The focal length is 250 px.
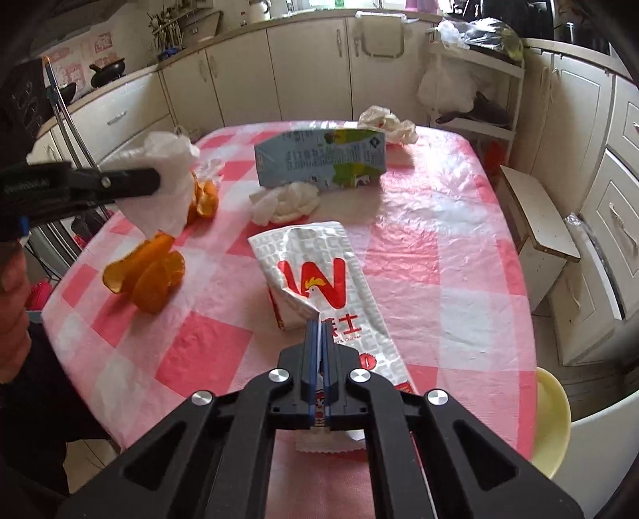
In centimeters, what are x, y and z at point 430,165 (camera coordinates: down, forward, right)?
(-12.1, 25.4, 13.1)

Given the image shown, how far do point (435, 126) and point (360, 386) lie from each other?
37.54 inches

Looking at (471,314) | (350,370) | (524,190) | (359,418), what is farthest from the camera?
(524,190)

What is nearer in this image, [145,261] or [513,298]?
[513,298]

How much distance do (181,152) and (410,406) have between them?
177mm

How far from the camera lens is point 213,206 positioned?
220mm

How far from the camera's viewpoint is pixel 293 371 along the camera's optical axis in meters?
0.084

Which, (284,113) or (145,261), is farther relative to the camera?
(284,113)

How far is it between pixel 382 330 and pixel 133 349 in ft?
0.571

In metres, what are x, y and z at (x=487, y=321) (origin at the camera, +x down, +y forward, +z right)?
(0.034, 0.125, 0.105)

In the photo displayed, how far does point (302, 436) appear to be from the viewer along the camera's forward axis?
0.310ft

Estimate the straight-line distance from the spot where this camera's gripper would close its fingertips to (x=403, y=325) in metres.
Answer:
0.048

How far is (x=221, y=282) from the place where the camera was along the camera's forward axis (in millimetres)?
171

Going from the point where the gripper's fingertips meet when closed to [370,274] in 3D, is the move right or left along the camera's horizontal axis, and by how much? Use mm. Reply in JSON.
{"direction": "right", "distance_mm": 32}

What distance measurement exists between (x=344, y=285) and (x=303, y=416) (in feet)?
0.294

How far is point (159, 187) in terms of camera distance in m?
0.128

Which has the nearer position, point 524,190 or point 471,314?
point 471,314

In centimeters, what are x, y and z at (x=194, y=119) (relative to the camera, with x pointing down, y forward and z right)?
(-89.5, 114.1, -75.5)

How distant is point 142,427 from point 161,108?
166.3 cm

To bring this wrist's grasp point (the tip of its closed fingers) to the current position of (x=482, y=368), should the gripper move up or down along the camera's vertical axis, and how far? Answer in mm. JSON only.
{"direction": "down", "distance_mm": 20}

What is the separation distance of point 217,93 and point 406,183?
1.330m

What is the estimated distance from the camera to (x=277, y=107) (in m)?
1.043

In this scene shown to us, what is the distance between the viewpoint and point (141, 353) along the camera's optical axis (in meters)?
0.133

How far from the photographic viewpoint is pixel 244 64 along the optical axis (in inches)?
33.88

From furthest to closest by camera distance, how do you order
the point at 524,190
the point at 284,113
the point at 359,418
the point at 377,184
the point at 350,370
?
the point at 284,113 → the point at 524,190 → the point at 377,184 → the point at 350,370 → the point at 359,418

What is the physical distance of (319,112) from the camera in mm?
1023

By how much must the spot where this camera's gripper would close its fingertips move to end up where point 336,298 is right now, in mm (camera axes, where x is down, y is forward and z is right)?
(-19, 11, 8)
